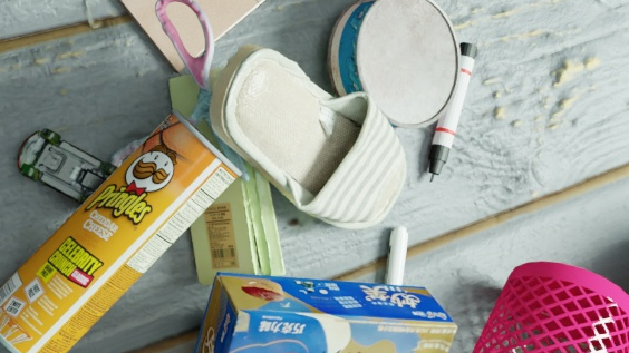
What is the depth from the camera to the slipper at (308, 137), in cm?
87.1
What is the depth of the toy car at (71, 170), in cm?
84.3
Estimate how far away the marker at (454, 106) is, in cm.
101.5
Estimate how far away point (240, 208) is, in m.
0.850
